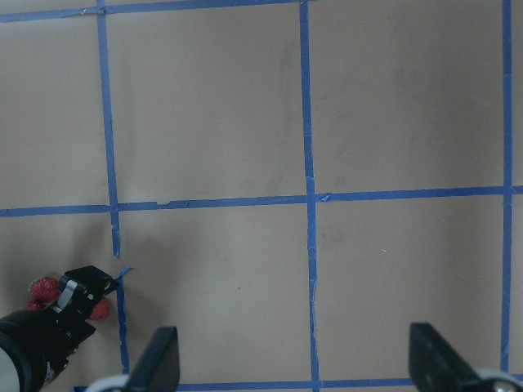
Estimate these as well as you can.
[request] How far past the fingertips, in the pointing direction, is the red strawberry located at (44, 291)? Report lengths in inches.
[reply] About 11.1 in.
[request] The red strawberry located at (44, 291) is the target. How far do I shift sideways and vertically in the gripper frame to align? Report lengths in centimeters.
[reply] Left 27.7 cm, down 8.6 cm.
